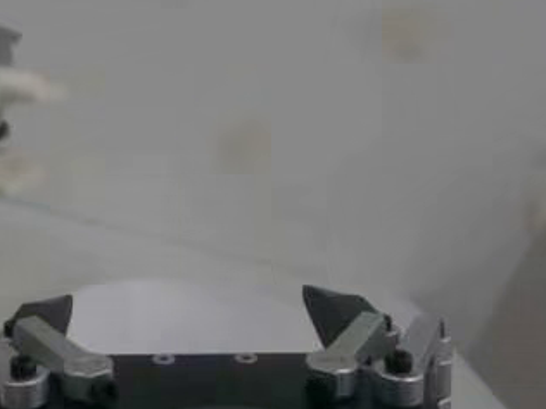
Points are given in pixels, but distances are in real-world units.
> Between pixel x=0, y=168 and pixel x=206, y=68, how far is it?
~38.6 cm
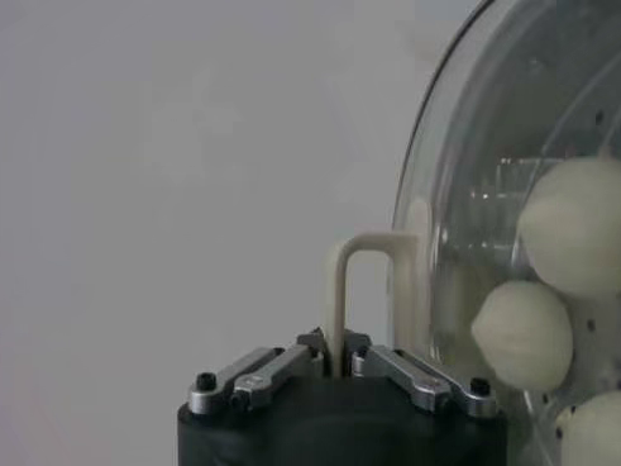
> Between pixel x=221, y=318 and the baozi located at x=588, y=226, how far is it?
~38.5 cm
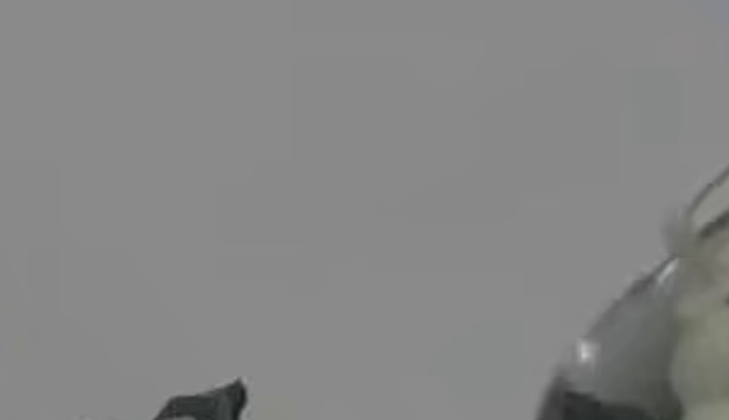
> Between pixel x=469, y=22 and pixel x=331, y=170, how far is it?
~16.4 cm
